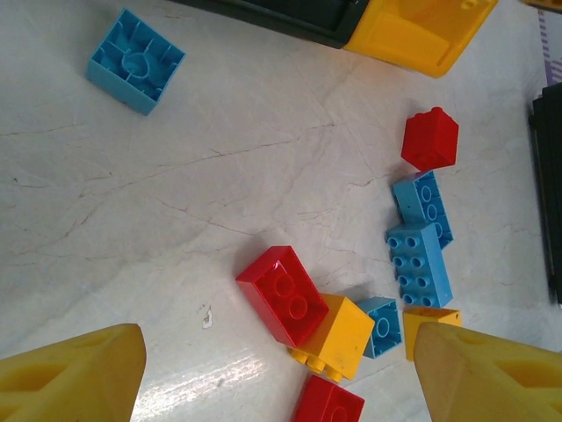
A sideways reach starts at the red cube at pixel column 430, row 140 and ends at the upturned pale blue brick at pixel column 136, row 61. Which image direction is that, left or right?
left
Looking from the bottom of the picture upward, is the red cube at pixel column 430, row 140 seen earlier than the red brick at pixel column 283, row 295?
no
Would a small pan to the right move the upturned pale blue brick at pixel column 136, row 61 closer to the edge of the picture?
yes
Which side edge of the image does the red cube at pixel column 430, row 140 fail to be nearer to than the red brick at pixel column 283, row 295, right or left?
left
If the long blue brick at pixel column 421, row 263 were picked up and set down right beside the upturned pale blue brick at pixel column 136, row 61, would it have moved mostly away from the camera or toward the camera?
toward the camera
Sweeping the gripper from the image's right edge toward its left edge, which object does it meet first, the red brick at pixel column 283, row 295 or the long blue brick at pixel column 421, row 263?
the long blue brick
